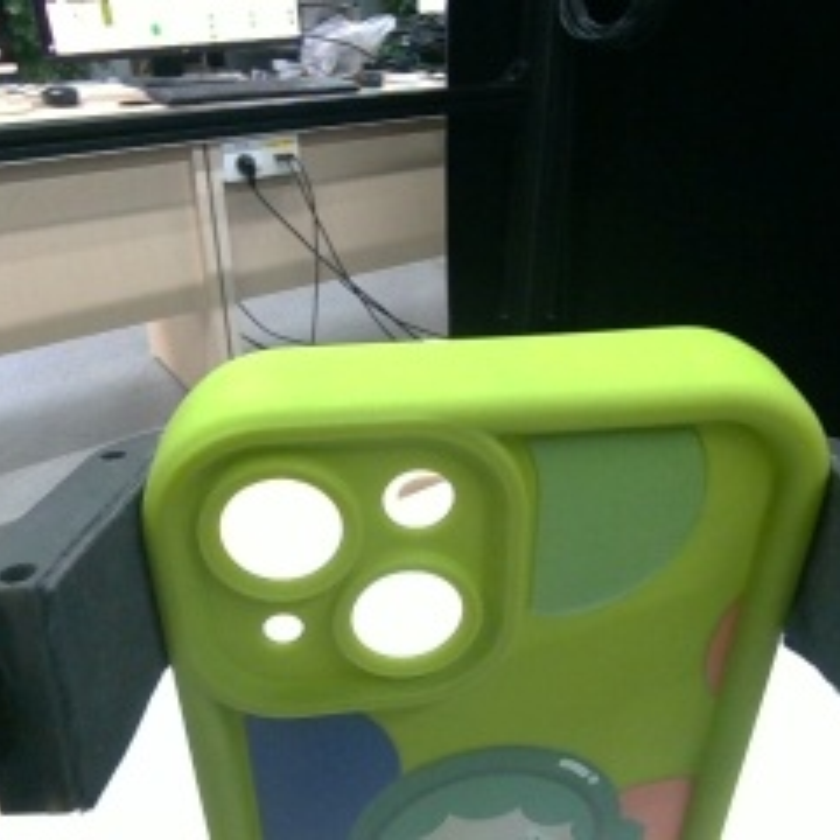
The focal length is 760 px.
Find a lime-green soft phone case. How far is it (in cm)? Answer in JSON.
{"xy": [481, 526], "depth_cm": 8.5}
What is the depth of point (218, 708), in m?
0.09
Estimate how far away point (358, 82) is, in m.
1.69
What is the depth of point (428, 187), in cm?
184.9
